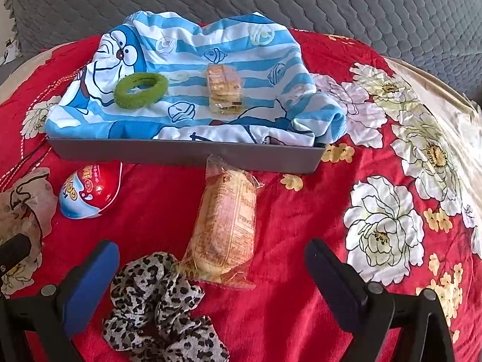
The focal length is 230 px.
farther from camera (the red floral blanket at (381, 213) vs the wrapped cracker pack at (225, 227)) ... The red floral blanket
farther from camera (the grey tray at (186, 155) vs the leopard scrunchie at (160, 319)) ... The grey tray
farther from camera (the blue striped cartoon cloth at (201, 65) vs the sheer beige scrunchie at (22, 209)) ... The blue striped cartoon cloth
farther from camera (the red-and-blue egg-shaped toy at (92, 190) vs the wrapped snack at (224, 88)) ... The wrapped snack
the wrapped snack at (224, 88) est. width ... 3.6 cm
